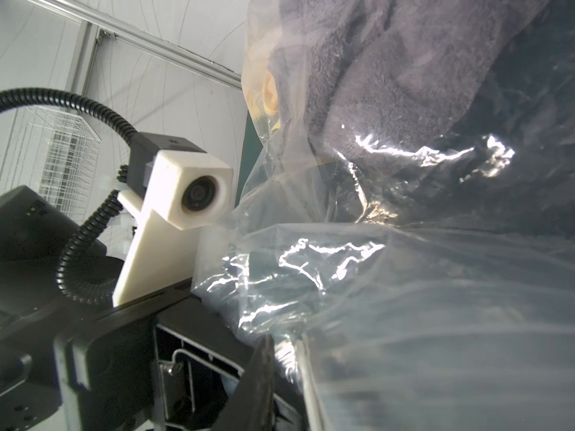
Roughly how far is the surface at [97, 61] from the surface at [184, 150] in the actual scene in centimetres? Leave out the unit.

74.8

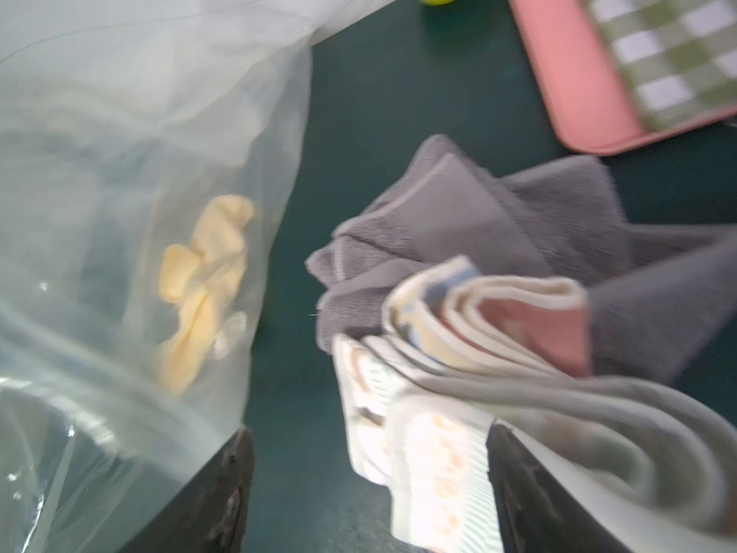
Roughly how far is the surface at [539, 291] from the folded towel at [435, 459] in the actual scene in centimetres? Leave out the unit.

10.4

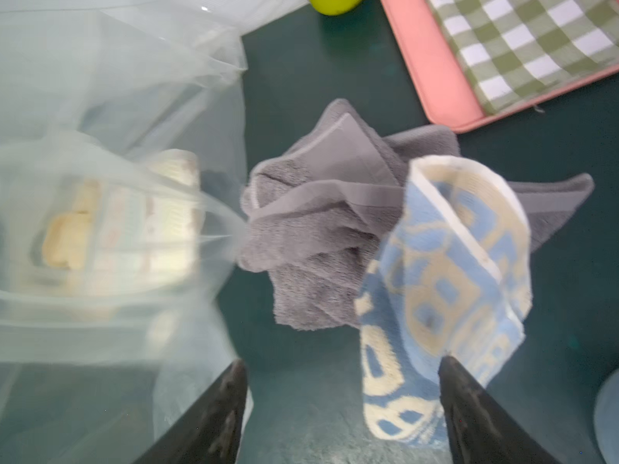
Roughly how far is the surface at [282, 253] from the grey towel at [322, 209] in the actual scene in centimetres? Leave out the unit.

5.7

